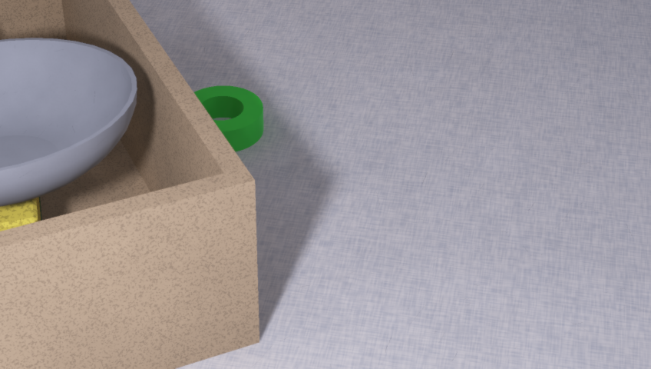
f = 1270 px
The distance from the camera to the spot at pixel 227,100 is 932 mm.
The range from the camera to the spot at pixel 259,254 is 816 mm.
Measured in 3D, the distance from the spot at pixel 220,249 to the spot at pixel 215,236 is 11 mm.
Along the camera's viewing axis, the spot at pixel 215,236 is 690 mm out.
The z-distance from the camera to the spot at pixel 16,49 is 811 mm.
